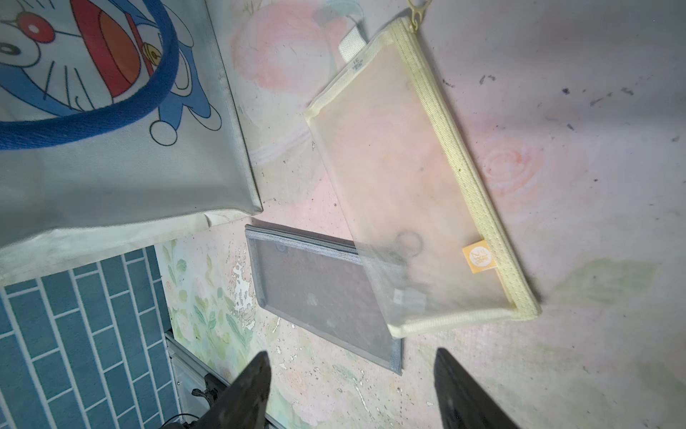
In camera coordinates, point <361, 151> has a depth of 9 inches.
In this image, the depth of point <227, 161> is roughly 11 inches.
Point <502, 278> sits 7 inches from the camera.
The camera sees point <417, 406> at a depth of 10 inches.
